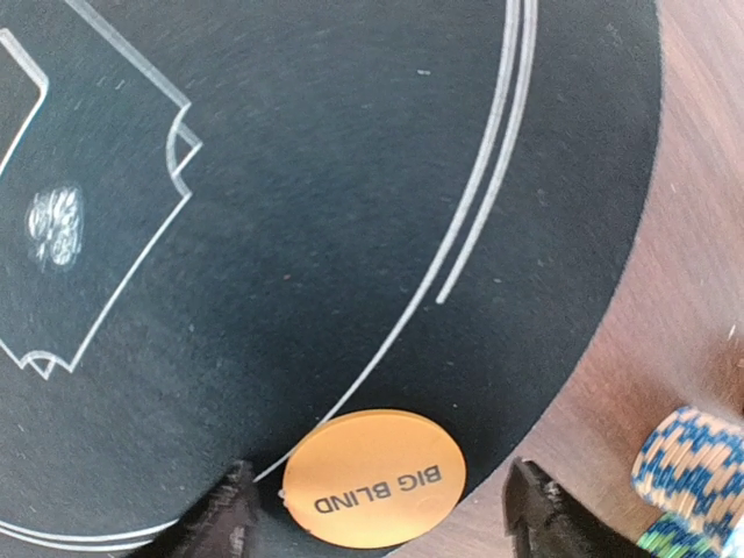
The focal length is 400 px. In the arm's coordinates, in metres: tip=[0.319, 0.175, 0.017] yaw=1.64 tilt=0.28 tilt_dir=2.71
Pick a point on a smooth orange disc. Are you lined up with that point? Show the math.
Smooth orange disc: at (373, 477)
Going straight down, the gripper lands at: (383, 486)
Offset right in the image ≈ -0.003 m
Offset up in the image ≈ 0.003 m
Image right, in the arm's axes = (cos(yaw), sin(yaw)) = (cos(1.64), sin(1.64)) = (-0.069, 0.998)
Image up, in the arm's axes = (-sin(yaw), cos(yaw)) = (-0.998, -0.069)
Move = offset right · image right + offset up · image up = -0.003 · (-0.069, 0.998) + 0.003 · (-0.998, -0.069) = (-0.003, -0.003) m
Target = tip + move = (0.319, 0.175) + (-0.003, -0.003) = (0.316, 0.172) m
Length of the move = √((-0.003)² + (-0.003)²) = 0.004 m
Lined up (within 0.02 m)? 0.004 < 0.02, so yes
